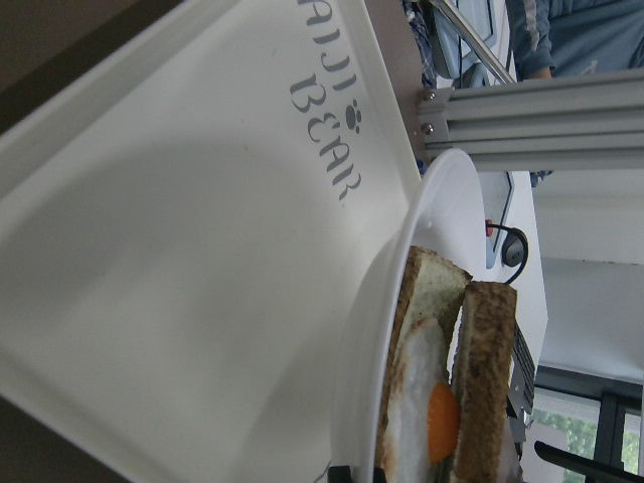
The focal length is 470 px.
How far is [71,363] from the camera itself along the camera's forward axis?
16.2cm

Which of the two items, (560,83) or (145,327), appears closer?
(145,327)

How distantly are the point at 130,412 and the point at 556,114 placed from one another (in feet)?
1.036

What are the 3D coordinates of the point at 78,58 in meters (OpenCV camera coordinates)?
(-0.083, -0.063, 0.159)

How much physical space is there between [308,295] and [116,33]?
16.2 cm

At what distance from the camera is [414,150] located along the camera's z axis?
1.194 ft

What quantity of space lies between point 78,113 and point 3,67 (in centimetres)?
2.4

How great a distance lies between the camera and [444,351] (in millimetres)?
182

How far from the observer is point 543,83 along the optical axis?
326mm

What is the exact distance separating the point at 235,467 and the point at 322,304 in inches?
3.96

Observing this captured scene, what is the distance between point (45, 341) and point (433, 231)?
7.68 inches

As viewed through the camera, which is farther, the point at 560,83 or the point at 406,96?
the point at 406,96

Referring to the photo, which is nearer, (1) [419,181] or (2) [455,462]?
(2) [455,462]

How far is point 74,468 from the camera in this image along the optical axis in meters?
0.166

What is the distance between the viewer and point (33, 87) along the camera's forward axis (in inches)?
5.81

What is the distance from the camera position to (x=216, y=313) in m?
0.215

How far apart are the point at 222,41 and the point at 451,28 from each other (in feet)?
1.583

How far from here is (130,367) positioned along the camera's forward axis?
0.592ft

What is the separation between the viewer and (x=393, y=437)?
163mm

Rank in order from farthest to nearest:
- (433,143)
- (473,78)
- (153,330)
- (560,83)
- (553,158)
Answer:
(473,78)
(433,143)
(553,158)
(560,83)
(153,330)

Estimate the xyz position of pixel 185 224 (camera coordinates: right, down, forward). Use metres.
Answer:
(-0.058, -0.008, 0.198)

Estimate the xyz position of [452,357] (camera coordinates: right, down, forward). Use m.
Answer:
(0.055, 0.048, 0.198)

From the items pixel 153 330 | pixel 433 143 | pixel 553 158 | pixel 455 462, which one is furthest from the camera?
pixel 433 143
